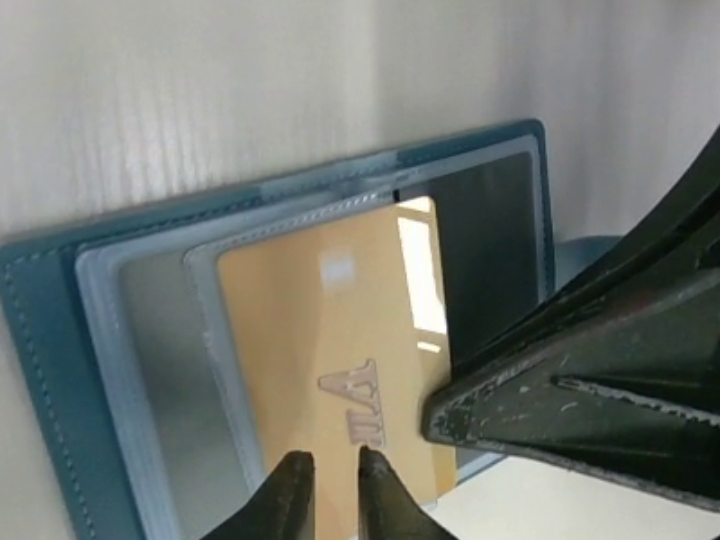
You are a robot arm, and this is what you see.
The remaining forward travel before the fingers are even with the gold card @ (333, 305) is 1.7 inches.
